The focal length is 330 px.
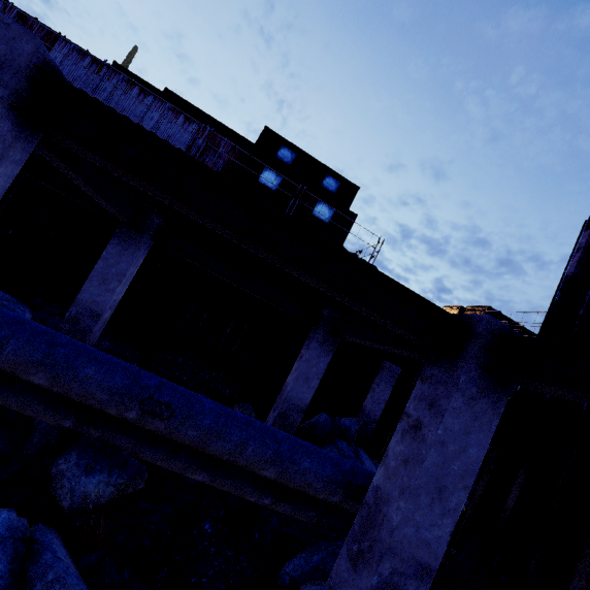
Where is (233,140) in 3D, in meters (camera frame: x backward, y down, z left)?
(-14.94, -6.81, 2.70)

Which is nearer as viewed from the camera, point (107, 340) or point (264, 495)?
point (264, 495)

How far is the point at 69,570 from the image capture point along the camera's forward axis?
3353 millimetres

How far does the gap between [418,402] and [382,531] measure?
1.29 meters

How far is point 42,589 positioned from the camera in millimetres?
3223

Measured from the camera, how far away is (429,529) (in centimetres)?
304

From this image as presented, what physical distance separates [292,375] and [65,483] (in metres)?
4.77

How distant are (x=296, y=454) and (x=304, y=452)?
15 centimetres

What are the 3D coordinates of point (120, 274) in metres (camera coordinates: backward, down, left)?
(-7.14, -0.42, 3.73)

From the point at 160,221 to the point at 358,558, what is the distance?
7.12 metres

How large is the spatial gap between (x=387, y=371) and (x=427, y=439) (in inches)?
440

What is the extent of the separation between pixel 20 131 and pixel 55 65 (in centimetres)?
60

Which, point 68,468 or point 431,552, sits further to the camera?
point 68,468

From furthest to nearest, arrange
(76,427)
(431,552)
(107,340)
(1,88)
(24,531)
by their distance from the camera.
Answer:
(107,340)
(76,427)
(24,531)
(431,552)
(1,88)

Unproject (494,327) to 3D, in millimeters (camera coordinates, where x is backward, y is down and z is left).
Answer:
(-3270, 331, -2010)

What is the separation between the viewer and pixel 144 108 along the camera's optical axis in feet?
46.4

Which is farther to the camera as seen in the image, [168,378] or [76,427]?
[168,378]

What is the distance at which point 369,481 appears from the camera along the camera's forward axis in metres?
5.14

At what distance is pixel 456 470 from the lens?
3124mm

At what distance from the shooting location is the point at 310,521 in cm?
548

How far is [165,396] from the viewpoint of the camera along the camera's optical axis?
4.50 meters

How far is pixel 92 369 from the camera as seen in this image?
430 centimetres

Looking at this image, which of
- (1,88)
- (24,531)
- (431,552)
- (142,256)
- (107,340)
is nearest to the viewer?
(1,88)
